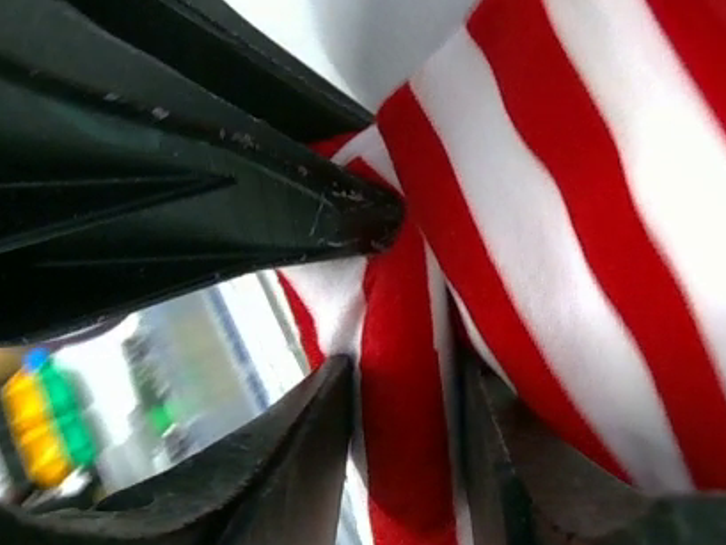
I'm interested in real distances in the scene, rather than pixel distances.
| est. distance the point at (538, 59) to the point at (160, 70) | 5.6 cm |
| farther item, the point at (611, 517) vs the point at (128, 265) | the point at (128, 265) |
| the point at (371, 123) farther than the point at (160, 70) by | 3.3 cm |
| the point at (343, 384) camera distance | 13.9 cm |
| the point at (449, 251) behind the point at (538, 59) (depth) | 2.8 cm |
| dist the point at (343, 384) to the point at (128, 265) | 4.6 cm |
